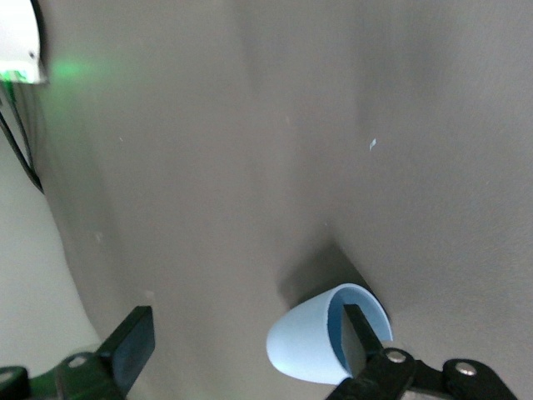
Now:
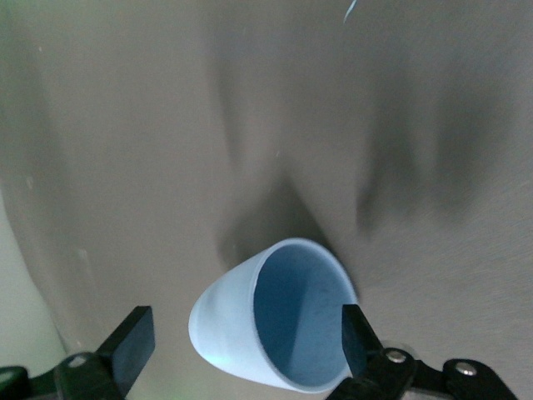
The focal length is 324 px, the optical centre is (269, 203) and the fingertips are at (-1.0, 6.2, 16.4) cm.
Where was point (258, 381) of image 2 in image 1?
[331, 384]
